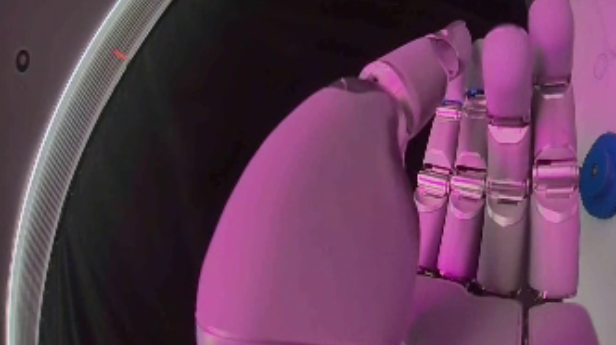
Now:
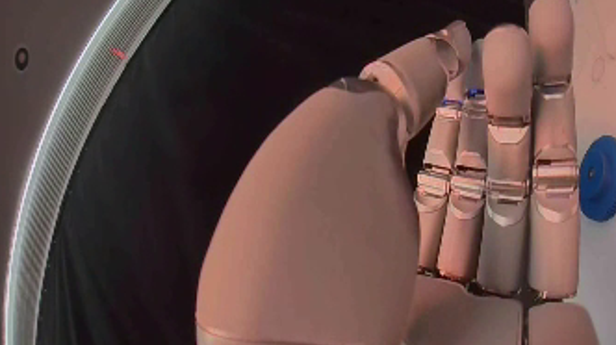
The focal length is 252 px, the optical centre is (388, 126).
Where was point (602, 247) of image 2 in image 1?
[605, 245]
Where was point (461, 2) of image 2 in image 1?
[462, 0]
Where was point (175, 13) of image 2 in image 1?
[175, 14]
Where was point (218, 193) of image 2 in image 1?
[219, 193]
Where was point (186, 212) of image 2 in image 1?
[188, 212]
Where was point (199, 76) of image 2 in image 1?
[200, 77]
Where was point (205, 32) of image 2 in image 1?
[205, 32]
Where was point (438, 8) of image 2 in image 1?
[439, 6]
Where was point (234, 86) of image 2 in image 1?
[235, 86]
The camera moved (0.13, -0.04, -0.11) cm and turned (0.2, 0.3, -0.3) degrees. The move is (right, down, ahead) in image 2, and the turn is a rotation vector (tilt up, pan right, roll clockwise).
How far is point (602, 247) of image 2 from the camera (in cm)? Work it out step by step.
Same point in image 1: (605, 245)
Lens distortion: too large to triangulate
Depth by eye ≈ 15.4 cm
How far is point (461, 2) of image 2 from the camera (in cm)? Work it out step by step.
Same point in image 1: (462, 0)
Lens distortion: too large to triangulate
Depth by eye ≈ 78.7 cm
